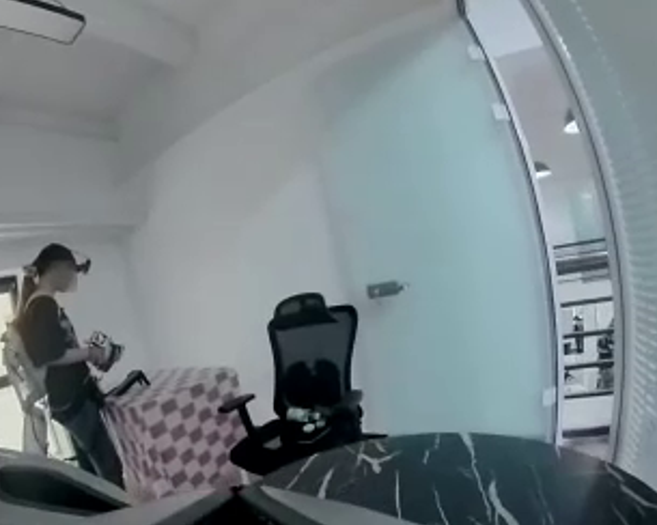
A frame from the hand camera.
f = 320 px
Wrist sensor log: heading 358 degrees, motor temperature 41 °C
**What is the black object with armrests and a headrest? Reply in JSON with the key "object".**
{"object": "office chair"}

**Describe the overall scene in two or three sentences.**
This is an indoor room with pale walls and a frosted glass panel, seen through a wide-angle lens. A person in dark clothes and a cap stands on the left, holding something near a table with a checkered cloth. Some furniture and a dark, veined surface fill the middle and foreground.

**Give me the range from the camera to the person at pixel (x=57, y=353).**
3.6 feet.

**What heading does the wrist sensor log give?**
358 degrees

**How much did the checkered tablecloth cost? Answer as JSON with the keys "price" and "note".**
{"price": null, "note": "The price can't be told from the photo."}

